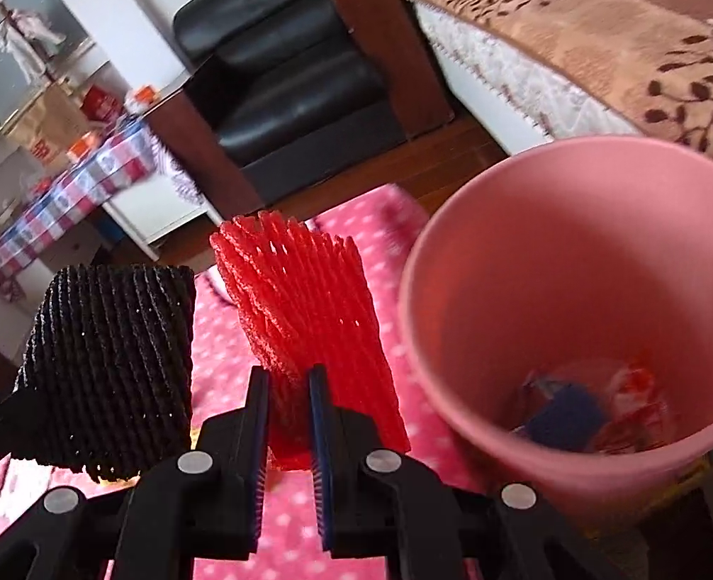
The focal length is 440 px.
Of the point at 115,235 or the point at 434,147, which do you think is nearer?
the point at 434,147

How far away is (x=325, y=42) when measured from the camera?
1.42m

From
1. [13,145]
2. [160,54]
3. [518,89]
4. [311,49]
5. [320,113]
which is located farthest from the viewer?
[13,145]

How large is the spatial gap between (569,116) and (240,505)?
597 millimetres

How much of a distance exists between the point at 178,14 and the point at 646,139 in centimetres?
193.5

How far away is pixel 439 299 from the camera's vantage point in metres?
0.26

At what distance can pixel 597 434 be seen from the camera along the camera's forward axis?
30.8 cm

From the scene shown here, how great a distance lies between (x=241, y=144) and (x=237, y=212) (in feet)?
0.97

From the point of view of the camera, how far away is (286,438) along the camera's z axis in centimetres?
11.6

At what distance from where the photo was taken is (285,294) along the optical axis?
134 millimetres

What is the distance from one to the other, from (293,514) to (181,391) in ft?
0.35

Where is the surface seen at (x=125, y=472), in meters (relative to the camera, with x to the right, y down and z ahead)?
(-0.088, 0.074, 0.144)

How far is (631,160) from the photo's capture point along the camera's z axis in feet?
0.80

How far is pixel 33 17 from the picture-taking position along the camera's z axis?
1.26 m

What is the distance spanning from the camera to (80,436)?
143 mm

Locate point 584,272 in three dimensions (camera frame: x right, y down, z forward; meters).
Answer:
(0.183, -0.012, 0.315)

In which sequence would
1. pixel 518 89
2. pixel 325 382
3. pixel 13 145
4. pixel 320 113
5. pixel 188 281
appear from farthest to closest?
1. pixel 13 145
2. pixel 320 113
3. pixel 518 89
4. pixel 188 281
5. pixel 325 382

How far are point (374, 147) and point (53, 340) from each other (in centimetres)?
133.7

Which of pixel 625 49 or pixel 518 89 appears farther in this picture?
pixel 518 89

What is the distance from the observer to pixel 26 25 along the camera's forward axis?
1.26m

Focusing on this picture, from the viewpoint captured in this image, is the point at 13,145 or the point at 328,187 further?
the point at 13,145

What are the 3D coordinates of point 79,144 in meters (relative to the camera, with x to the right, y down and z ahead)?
(-1.162, -0.620, 1.506)

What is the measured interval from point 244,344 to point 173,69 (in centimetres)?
185.6
